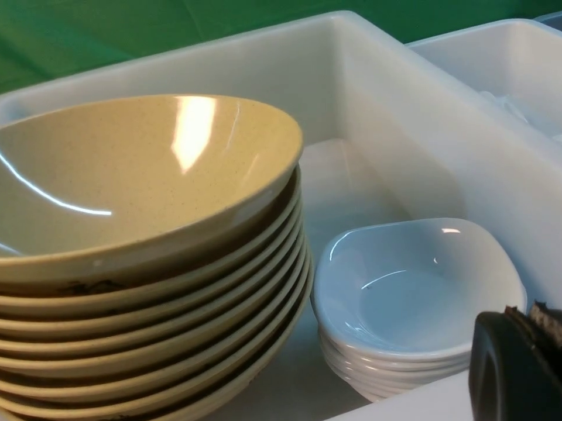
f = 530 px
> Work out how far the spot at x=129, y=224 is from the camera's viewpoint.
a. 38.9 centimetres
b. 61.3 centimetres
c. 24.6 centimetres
a
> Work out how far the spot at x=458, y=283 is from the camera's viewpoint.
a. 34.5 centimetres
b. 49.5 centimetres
a
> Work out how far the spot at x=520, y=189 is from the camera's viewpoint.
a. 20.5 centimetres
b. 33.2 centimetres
b
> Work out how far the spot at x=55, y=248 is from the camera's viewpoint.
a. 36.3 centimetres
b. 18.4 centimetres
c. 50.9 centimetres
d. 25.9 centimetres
a
